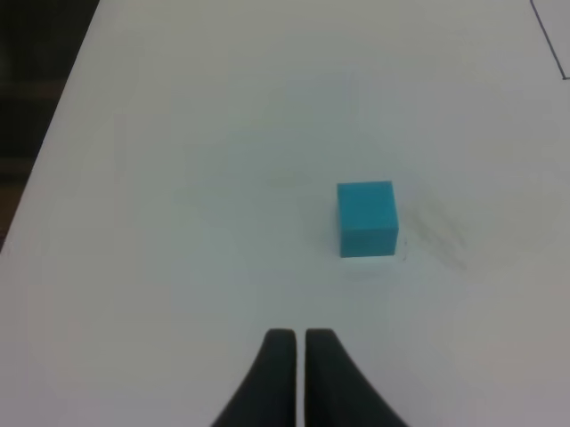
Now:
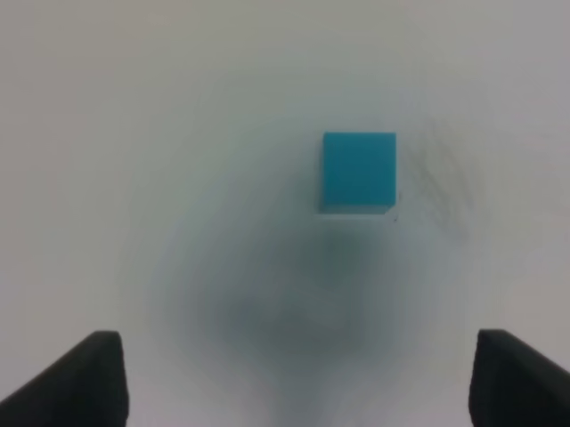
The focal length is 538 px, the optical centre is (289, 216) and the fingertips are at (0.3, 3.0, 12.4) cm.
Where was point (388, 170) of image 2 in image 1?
[390, 204]
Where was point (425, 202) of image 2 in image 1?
[426, 245]
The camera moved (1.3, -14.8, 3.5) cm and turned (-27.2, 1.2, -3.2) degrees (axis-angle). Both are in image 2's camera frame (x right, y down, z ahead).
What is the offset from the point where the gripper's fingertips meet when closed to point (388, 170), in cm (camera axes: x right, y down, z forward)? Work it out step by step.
Same point in image 1: (390, 204)
Lens distortion: small
Corrected for the turn = (390, 204) rotated by (27.2, -1.2, 3.2) degrees = (399, -68)
Shift in y = -68 − 170 = -238 px
Pixels from centre = -68 − 216 = -284 px
Depth = (focal length × move down − pixels from centre × move ahead) ÷ shift = (538 × (-14.8) − (-284) × 3.5) ÷ (-238) = (-7962.4 − (-994)) ÷ (-238) = -6968.4 ÷ (-238) = 29.3 cm
Right of the camera = (x − centre x) × depth ÷ focal length = (388 − 289) × 29.3 ÷ 538 = 5.4 cm
Down from the camera = (y − centre y) × depth ÷ focal length = (170 − 216) × 29.3 ÷ 538 = -2.5 cm
Offset = (right, down, depth) − fingertips = (5.4, -2.5, 29.3) − (0.3, 3.0, 12.4) = (5.1, -5.5, 16.9) cm
Between the fingers? no
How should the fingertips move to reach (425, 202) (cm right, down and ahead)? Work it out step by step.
Same point in image 1: (426, 245)
Lens distortion: small
Corrected for the turn = (426, 245) rotated by (27.2, -1.2, 3.2) degrees = (431, -16)
Shift in y = -16 − 202 = -218 px
Pixels from centre = -16 − 216 = -232 px
Depth = (focal length × move down − pixels from centre × move ahead) ÷ shift = (538 × (-14.8) − (-232) × 3.5) ÷ (-218) = (-7962.4 − (-812)) ÷ (-218) = -7150.4 ÷ (-218) = 32.8 cm
Right of the camera = (x − centre x) × depth ÷ focal length = (425 − 289) × 32.8 ÷ 538 = 8.3 cm
Down from the camera = (y − centre y) × depth ÷ focal length = (202 − 216) × 32.8 ÷ 538 = -0.9 cm
Offset = (right, down, depth) − fingertips = (8.3, -0.9, 32.8) − (0.3, 3.0, 12.4) = (8.0, -3.9, 20.4) cm
Between the fingers? no
